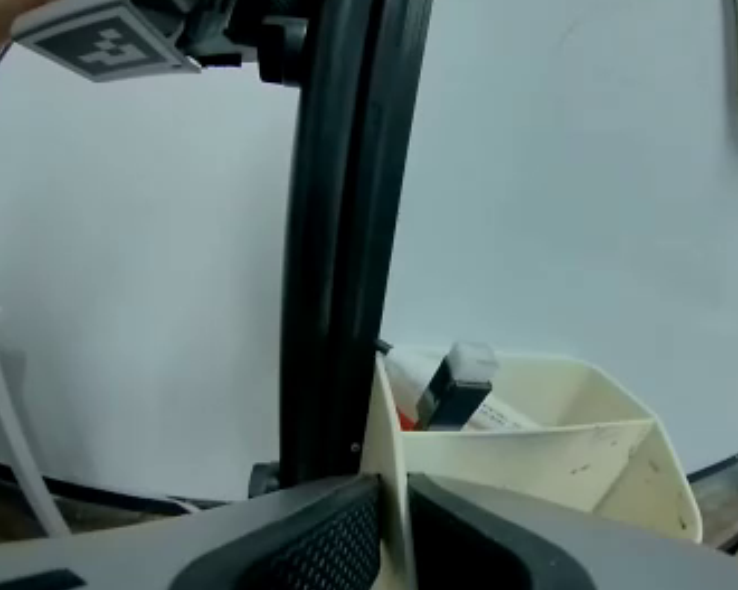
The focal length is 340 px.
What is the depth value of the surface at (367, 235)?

That's 11.8 cm.

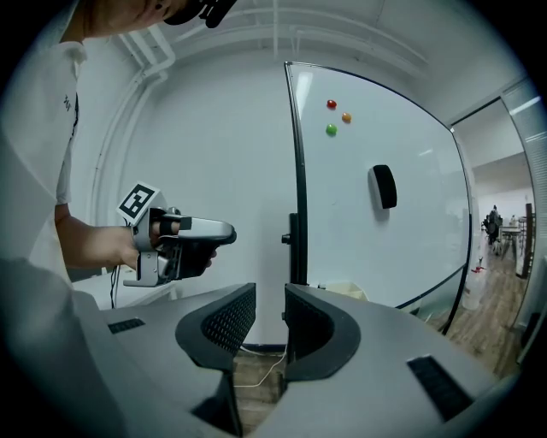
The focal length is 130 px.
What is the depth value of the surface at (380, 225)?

That's 28.0 cm.

